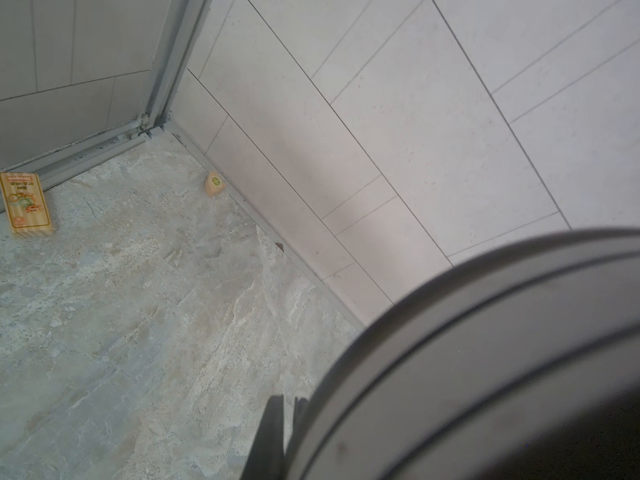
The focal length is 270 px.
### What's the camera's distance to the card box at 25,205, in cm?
22.1 cm.

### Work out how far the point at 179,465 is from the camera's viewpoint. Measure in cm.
24.0 cm.

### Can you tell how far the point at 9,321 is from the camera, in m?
0.192 m.

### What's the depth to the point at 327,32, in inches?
12.8 in.

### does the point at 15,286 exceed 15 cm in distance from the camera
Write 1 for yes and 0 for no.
1

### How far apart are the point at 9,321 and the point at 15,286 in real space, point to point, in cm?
2.9 cm.

